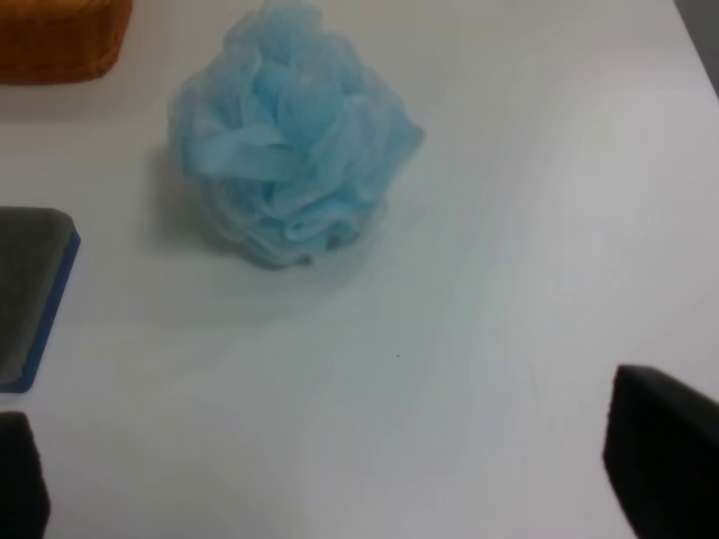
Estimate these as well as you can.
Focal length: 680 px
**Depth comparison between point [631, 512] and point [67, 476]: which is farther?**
Point [67, 476]

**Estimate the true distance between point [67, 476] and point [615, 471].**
20.2 centimeters

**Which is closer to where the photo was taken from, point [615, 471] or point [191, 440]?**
Point [615, 471]

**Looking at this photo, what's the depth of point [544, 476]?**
8.8 centimeters

